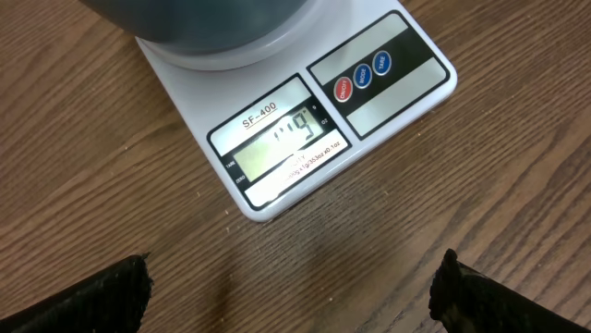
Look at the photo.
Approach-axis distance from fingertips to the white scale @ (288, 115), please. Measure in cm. 10
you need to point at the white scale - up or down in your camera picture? up
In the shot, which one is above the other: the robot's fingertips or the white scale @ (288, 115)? the white scale @ (288, 115)
